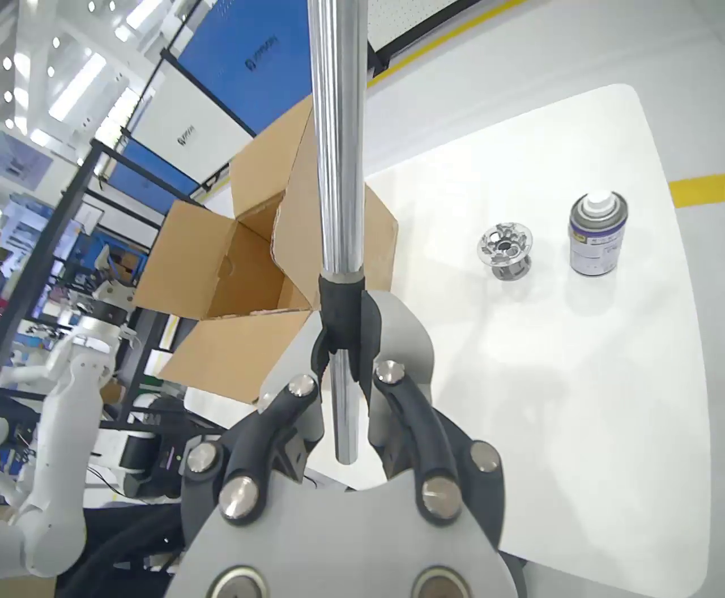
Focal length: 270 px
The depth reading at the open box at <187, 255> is 52.1 cm.
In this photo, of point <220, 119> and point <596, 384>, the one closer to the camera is point <596, 384>.
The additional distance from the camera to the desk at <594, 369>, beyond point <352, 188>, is 17.7 cm.
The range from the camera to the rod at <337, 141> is 8.1 cm.
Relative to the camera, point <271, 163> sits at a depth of 49.5 cm.
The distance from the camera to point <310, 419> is 8.4 cm.
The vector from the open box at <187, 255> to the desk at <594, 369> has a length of 64.0 cm.
